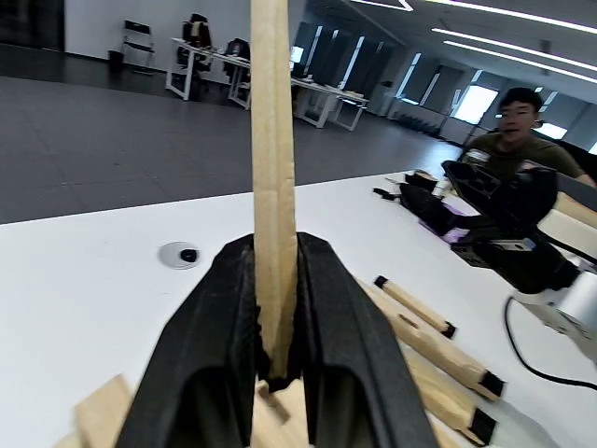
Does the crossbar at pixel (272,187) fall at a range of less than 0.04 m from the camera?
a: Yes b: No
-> b
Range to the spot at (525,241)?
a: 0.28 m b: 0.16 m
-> a
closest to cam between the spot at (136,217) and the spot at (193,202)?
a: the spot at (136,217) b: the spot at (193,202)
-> a
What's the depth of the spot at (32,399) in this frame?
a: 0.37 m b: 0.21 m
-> b
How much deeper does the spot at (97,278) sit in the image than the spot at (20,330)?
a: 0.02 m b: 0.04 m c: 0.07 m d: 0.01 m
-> c
